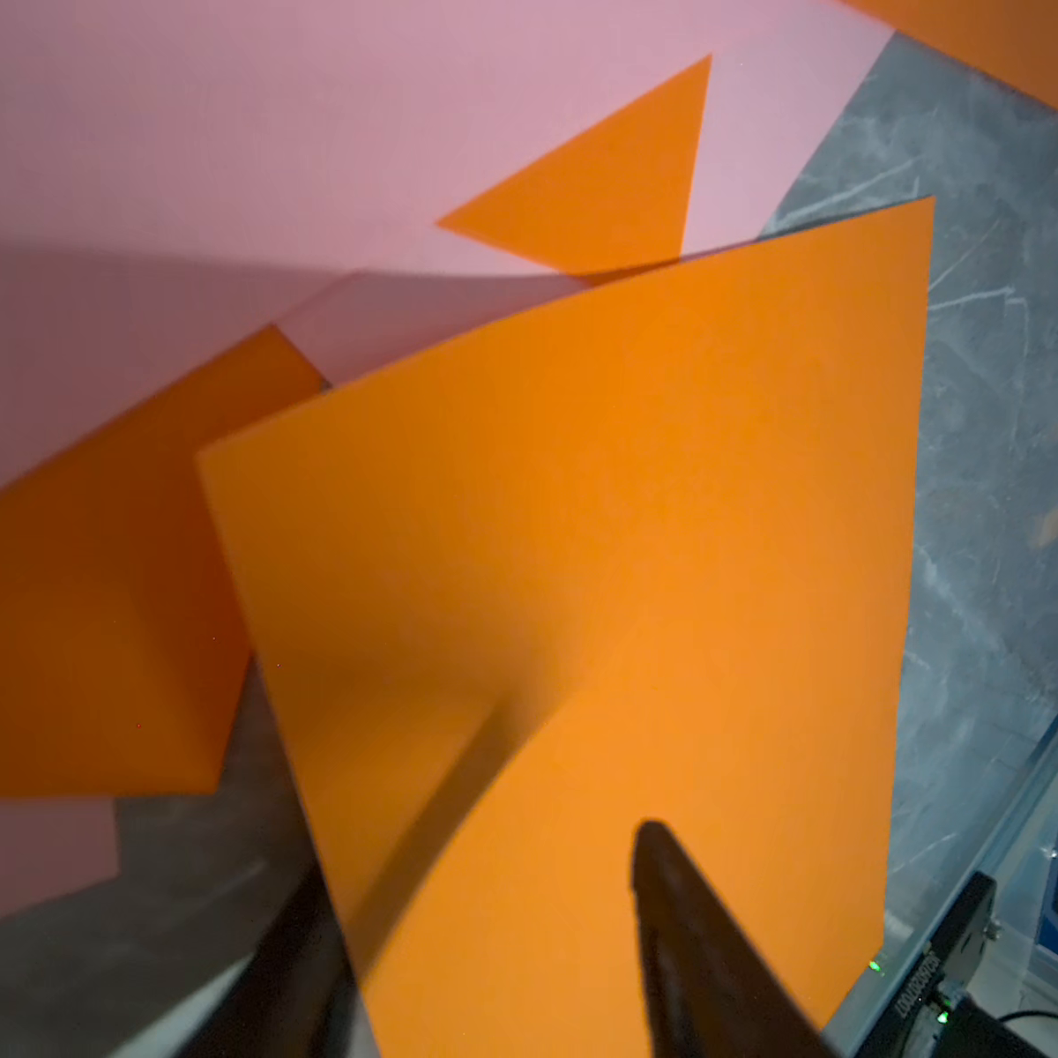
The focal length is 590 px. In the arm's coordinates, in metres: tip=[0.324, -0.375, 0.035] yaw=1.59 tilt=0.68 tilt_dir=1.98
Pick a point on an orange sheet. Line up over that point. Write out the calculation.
Orange sheet: at (33, 659)
Spot straight below the gripper: (471, 818)
Error right in the picture ≈ -0.054 m
Error up in the picture ≈ 0.041 m
Picture right, in the arm's axes = (cos(yaw), sin(yaw)) = (cos(1.59), sin(1.59)) = (-0.019, 1.000)
Picture up, in the arm's axes = (-sin(yaw), cos(yaw)) = (-1.000, -0.019)
Move = error right × picture right + error up × picture up = -0.054 × (-0.019, 1.000) + 0.041 × (-1.000, -0.019) = (-0.040, -0.055) m
New position = tip + move = (0.324, -0.375) + (-0.040, -0.055) = (0.284, -0.430) m
Length of the move = √((-0.040)² + (-0.055)²) = 0.068 m
Lined up already (within 0.02 m)? 0.068 ≥ 0.02, so no
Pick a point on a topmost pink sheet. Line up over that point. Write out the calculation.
Topmost pink sheet: at (3, 204)
Spot straight below the gripper: (471, 818)
Error right in the picture ≈ -0.049 m
Error up in the picture ≈ 0.086 m
Picture right, in the arm's axes = (cos(yaw), sin(yaw)) = (cos(1.59), sin(1.59)) = (-0.019, 1.000)
Picture up, in the arm's axes = (-sin(yaw), cos(yaw)) = (-1.000, -0.019)
Move = error right × picture right + error up × picture up = -0.049 × (-0.019, 1.000) + 0.086 × (-1.000, -0.019) = (-0.085, -0.051) m
New position = tip + move = (0.324, -0.375) + (-0.085, -0.051) = (0.239, -0.426) m
Length of the move = √((-0.085)² + (-0.051)²) = 0.099 m
Lined up already (within 0.02 m)? 0.099 ≥ 0.02, so no
